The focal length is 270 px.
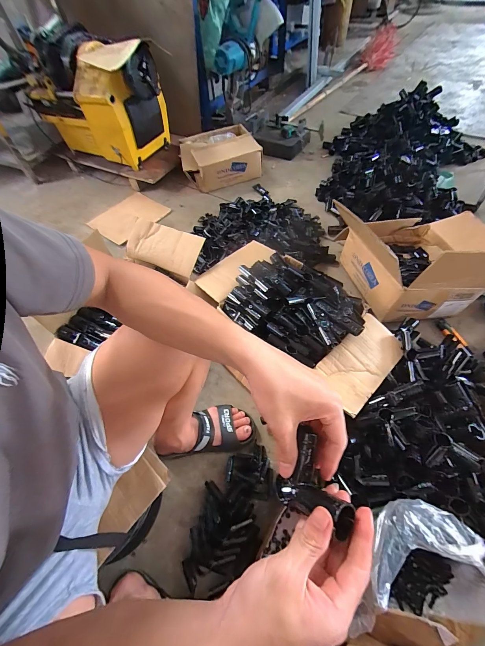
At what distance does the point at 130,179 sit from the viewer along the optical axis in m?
1.39

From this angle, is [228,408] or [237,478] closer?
[237,478]

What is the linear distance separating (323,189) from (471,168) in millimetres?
712

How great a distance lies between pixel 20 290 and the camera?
10.07 inches

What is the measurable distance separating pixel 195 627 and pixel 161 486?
1.218ft

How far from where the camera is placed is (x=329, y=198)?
1.18m

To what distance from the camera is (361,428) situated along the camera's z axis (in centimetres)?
62.2

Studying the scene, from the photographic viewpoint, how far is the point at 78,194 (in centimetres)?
149.9

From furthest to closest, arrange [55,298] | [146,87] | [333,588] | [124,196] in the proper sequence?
1. [124,196]
2. [146,87]
3. [55,298]
4. [333,588]

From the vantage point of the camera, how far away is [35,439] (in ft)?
0.99

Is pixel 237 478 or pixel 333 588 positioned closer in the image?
pixel 333 588

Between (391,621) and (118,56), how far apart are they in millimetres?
1819

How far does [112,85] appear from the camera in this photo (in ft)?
3.73

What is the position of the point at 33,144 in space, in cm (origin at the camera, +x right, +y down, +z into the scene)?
(-115.8, -98.6, 151.9)

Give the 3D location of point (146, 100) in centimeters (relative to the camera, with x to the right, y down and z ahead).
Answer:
(-42.3, -98.1, 121.3)

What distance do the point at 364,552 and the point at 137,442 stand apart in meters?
0.39

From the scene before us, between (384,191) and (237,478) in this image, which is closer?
(237,478)

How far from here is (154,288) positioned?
12.85 inches

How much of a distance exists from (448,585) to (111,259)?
2.701 ft

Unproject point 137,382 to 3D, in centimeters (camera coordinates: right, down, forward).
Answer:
(-15.2, 8.7, 39.9)

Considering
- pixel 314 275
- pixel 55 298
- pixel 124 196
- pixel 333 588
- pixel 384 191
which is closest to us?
pixel 333 588

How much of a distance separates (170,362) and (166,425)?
253mm

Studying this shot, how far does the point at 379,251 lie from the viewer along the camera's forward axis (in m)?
0.80
